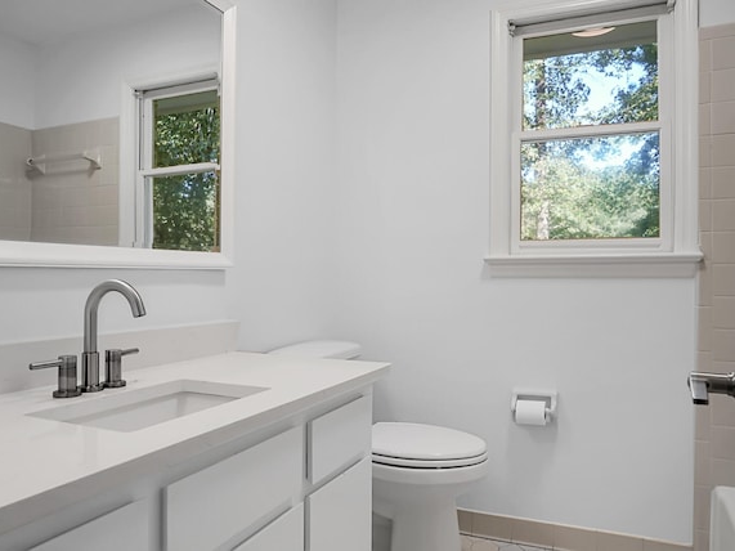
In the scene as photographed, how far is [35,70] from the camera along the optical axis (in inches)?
47.8

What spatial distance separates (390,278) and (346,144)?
2.13 ft

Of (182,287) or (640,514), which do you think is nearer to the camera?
(182,287)

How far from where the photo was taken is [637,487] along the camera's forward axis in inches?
77.7

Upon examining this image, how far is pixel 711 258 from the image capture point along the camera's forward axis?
6.12 feet

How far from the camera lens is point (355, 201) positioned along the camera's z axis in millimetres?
2444

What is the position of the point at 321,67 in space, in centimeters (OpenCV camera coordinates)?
(-20, -91, 237)

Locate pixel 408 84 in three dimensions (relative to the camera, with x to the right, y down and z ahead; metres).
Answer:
(0.18, -0.83, 2.34)

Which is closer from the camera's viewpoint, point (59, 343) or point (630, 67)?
point (59, 343)

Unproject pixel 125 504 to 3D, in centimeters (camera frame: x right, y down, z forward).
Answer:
(-33, 32, 75)

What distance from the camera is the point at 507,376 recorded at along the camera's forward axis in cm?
216

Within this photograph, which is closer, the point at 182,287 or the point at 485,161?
the point at 182,287

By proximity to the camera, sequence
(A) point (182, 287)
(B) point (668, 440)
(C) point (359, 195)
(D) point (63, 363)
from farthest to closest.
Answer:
1. (C) point (359, 195)
2. (B) point (668, 440)
3. (A) point (182, 287)
4. (D) point (63, 363)

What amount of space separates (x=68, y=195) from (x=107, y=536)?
0.84m

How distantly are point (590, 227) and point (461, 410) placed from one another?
2.99 feet

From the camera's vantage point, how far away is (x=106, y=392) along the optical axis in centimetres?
117

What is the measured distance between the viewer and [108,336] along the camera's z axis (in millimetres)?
1338

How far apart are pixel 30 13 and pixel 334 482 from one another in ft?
4.11

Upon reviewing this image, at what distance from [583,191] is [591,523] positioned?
1293 millimetres

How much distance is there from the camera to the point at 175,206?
160 centimetres

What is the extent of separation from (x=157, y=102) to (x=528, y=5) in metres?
1.49

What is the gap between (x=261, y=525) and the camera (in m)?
1.01

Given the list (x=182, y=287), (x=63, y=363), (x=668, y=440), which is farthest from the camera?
(x=668, y=440)
